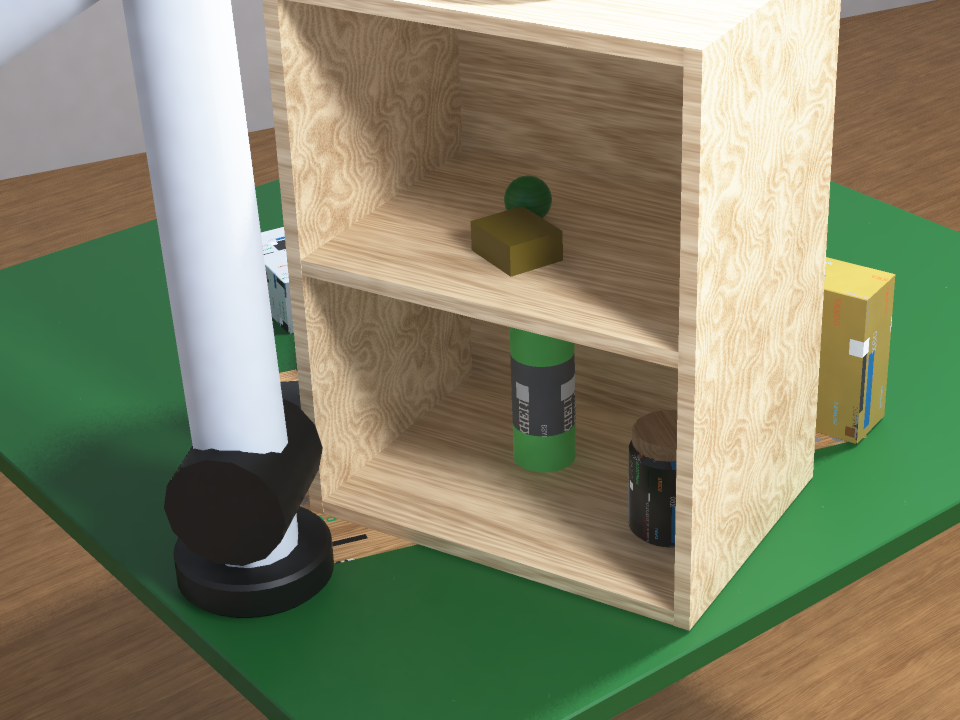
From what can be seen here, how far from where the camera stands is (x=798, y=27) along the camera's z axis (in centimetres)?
151.3

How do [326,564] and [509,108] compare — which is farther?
[509,108]

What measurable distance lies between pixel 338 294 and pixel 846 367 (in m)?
0.496

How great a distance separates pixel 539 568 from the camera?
167.1 cm

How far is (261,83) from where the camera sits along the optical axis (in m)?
4.939

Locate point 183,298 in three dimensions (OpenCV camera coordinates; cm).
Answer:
(-23.9, -5.0, 153.4)

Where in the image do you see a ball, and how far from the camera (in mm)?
(529, 195), 1677 mm

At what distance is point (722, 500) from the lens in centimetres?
160.8

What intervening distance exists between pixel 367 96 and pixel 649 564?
1.584 feet

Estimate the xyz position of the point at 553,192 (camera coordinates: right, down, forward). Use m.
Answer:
(0.068, -0.155, 1.762)

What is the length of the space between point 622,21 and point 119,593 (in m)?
2.032

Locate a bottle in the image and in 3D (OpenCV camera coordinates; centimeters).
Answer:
(542, 401), at (5.8, 3.9, 177.0)

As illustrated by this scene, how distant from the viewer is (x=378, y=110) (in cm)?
171.0

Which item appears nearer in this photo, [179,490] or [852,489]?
[179,490]

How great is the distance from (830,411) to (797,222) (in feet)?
1.004

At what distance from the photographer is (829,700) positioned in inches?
114.22

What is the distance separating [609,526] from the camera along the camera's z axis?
5.658 feet

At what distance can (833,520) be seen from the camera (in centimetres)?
175.1
